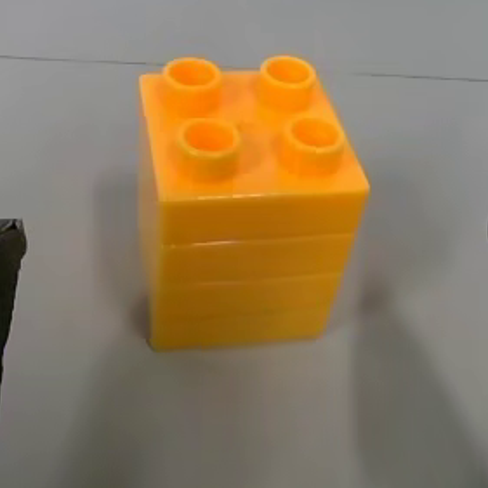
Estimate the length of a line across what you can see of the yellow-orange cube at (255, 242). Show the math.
True span ≈ 4.8 cm
Edge pixels: (251, 72), (258, 342)
Apparent span = √((258 − 251)² + (342 − 72)²) = 270 px
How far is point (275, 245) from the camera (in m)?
0.107
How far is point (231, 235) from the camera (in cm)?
10.5
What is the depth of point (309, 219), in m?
0.105
